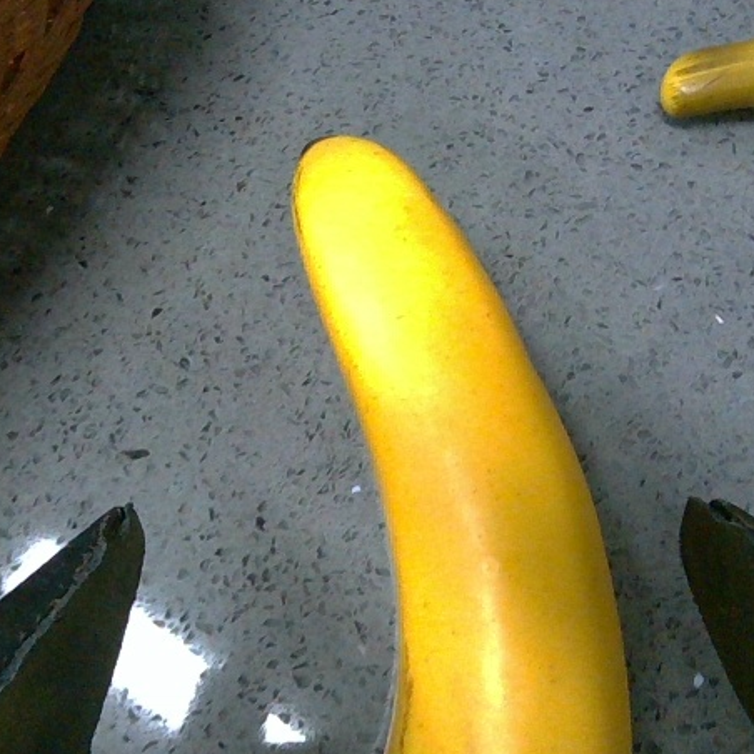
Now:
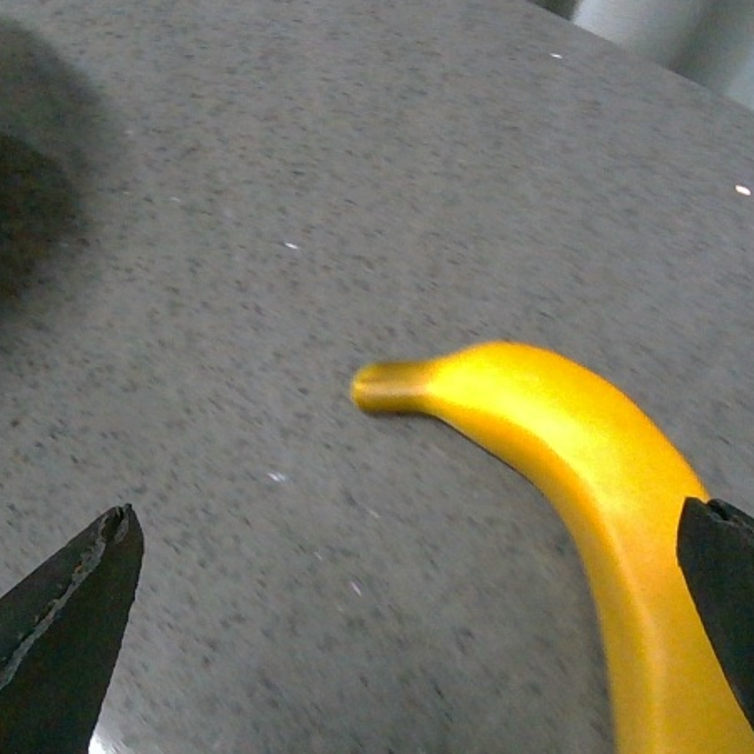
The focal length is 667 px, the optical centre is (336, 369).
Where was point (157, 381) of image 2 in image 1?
[402, 118]
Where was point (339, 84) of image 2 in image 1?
out of view
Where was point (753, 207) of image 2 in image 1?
out of view
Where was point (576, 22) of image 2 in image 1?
out of view
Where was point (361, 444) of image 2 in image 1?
[676, 159]
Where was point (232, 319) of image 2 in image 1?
[474, 41]
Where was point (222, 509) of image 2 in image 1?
[526, 248]
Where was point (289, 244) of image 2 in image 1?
out of view
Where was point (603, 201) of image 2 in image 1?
out of view
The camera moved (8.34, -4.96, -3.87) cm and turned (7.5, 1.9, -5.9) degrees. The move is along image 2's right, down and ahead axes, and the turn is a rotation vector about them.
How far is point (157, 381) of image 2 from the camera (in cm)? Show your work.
In image 1: (402, 118)
Lens distortion: small
With the camera's turn undone = (402, 118) rotated by (-7.5, -1.9, 5.9) degrees = (398, 221)
Disparity in x = 398 - 157 = 241 px
Pixels from centre = 398 - 336 = 62 px
Depth = (focal length * move right - pixels from centre * move ahead) / disparity = (667 * 8.34 - 62 * (-3.87)) / 241 = (5562.78 - (-239.94)) / 241 = 5802.72 / 241 = 24.1 cm
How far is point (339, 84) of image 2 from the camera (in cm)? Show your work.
In image 1: out of view, so can't triangulate
Estimated depth ≈ 31.8 cm
